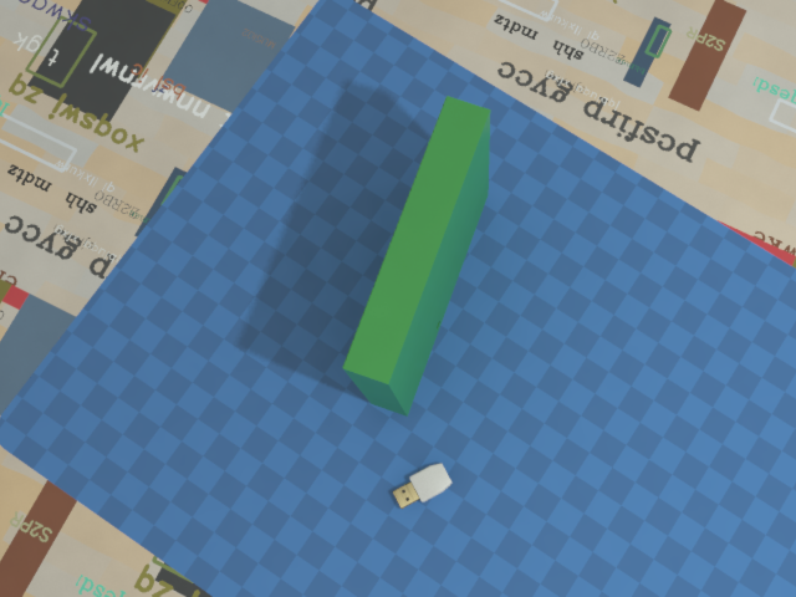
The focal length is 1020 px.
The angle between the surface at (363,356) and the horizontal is 0 degrees.
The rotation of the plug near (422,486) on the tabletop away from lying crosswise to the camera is 27 degrees.
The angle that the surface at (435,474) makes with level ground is 5 degrees.
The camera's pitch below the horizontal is 76 degrees.
